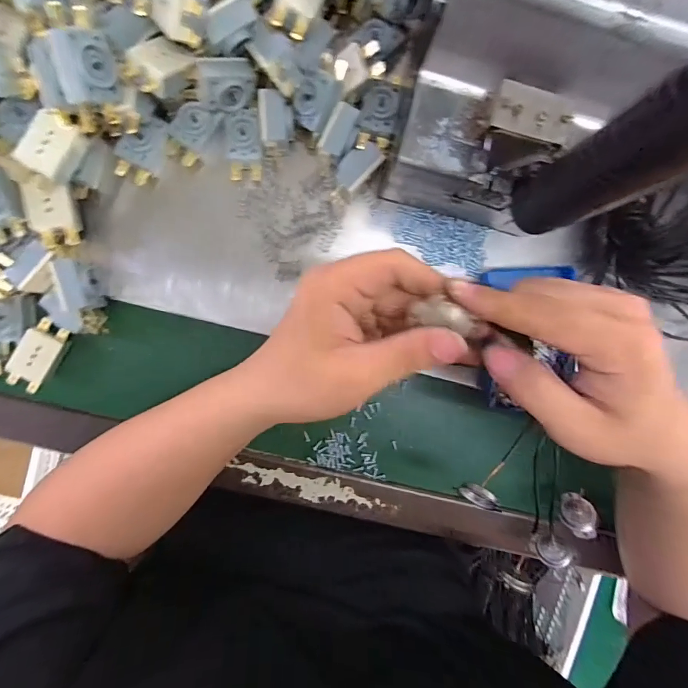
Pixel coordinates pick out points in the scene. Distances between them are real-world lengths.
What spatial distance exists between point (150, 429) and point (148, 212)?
0.171 meters

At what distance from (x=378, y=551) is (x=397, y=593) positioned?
0.121 ft

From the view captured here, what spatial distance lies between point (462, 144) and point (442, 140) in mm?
13

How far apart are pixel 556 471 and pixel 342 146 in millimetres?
355

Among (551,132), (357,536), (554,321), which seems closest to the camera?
(554,321)

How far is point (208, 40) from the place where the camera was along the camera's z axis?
0.253 metres

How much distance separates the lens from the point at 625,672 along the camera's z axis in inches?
12.03

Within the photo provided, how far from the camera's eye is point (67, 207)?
274 mm

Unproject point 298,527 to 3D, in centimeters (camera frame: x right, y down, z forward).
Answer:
(-4.1, 16.3, 35.1)

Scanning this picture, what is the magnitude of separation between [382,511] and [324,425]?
0.094 meters

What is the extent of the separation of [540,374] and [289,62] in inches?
9.88

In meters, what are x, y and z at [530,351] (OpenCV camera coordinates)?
(0.099, 0.004, 0.210)

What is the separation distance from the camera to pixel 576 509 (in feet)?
1.047

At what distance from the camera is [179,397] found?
27.4 centimetres

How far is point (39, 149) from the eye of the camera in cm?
25.6

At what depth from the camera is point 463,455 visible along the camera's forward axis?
1.263 feet

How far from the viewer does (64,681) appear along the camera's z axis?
21.0 centimetres

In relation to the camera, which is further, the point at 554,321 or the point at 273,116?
the point at 273,116

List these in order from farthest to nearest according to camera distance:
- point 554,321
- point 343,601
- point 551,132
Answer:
point 343,601 > point 551,132 > point 554,321

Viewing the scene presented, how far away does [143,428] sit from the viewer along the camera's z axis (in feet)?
0.931

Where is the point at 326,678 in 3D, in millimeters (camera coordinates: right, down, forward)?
(-13, 249, 294)
